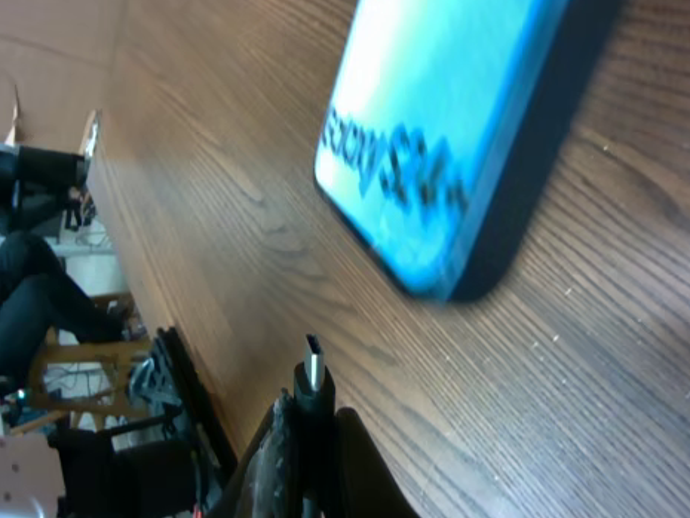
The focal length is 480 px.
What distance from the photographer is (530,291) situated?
23.6 centimetres

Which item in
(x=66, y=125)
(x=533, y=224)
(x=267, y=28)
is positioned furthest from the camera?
(x=66, y=125)

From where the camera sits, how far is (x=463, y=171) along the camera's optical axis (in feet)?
0.836

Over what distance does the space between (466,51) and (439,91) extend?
24 millimetres

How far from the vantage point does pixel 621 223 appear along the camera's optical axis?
208 mm

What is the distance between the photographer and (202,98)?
48.0 cm

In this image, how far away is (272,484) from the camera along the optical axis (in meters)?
0.064

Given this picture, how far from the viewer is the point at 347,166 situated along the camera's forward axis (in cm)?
31.6

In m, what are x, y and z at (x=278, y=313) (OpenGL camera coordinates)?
(-0.053, -0.043, -0.380)

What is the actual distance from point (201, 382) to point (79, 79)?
1.644ft

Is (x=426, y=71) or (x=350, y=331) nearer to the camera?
(x=426, y=71)

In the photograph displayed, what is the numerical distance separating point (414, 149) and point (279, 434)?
0.224 m

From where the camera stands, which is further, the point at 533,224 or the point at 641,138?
the point at 533,224

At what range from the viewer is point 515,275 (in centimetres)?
24.1

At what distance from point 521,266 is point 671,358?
0.072 metres

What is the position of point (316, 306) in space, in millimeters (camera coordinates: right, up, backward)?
(-21, -34, -348)

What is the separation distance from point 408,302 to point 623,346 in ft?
0.378

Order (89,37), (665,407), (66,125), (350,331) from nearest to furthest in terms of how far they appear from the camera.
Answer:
(665,407), (350,331), (89,37), (66,125)

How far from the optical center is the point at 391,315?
11.74 inches

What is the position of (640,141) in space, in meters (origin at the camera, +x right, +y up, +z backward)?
(0.123, 0.049, -0.204)

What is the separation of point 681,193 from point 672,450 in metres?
0.101

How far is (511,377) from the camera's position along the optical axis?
24.2 cm

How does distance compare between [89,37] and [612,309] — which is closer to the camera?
[612,309]
